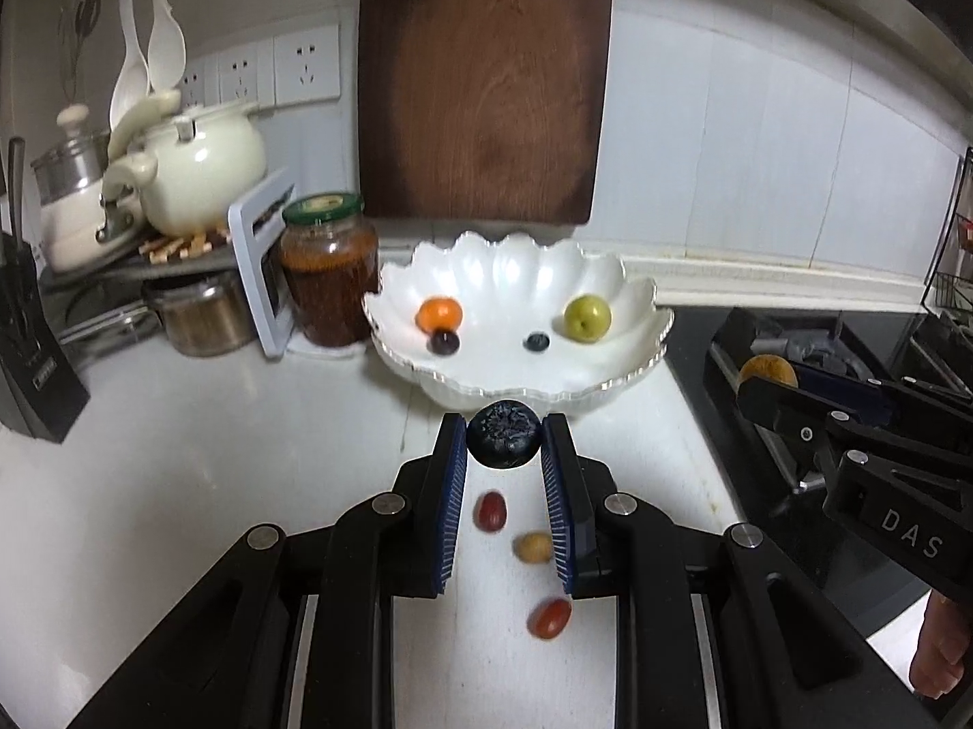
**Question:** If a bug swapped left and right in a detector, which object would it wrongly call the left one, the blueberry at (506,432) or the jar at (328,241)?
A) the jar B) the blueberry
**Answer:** B

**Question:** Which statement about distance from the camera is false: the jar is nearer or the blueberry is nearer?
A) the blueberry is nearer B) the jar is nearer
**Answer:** B

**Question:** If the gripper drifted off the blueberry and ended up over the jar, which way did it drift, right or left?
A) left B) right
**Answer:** A

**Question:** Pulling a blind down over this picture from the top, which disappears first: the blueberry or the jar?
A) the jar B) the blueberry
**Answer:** A

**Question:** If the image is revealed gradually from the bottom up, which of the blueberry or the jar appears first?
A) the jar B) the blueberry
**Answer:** B

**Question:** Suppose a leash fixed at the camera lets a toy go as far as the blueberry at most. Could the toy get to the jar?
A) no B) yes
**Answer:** A

